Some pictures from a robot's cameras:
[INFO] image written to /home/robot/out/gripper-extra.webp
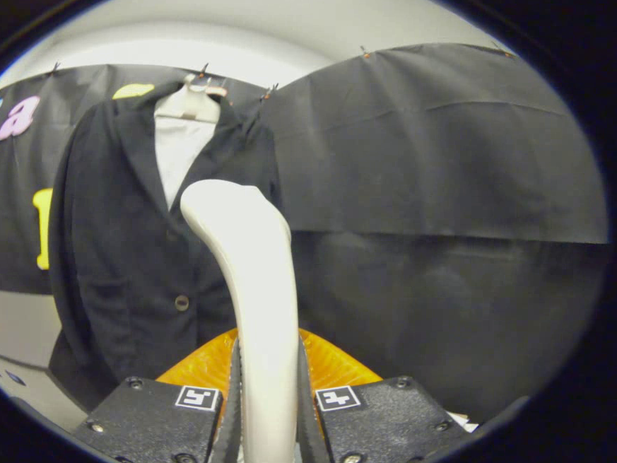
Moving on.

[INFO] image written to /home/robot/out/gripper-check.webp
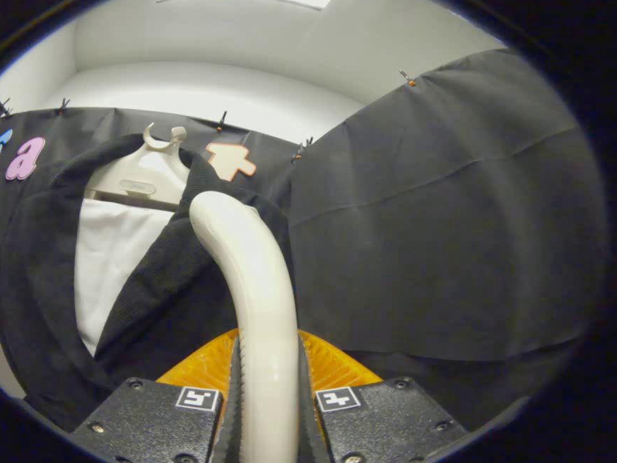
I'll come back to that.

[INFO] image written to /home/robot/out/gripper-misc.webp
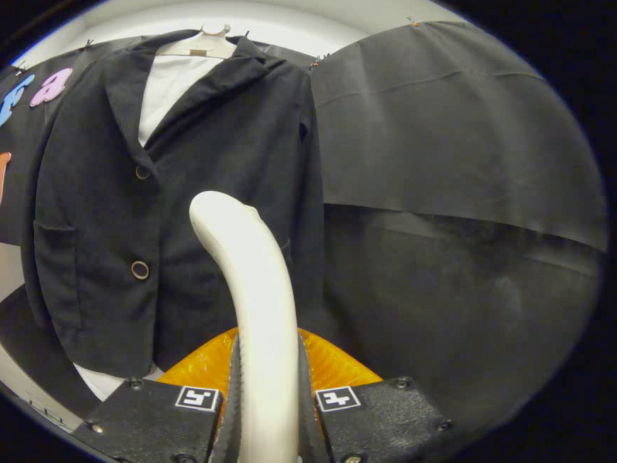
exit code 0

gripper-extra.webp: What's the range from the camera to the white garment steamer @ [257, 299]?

approx. 0.109 metres

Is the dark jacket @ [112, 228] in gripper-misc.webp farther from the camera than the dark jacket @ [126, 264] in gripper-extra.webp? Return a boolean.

false

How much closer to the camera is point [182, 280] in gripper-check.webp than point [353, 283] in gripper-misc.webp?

0.341 metres

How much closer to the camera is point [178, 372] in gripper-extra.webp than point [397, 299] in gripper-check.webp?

0.317 metres

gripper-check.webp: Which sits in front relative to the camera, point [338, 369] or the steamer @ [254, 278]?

point [338, 369]

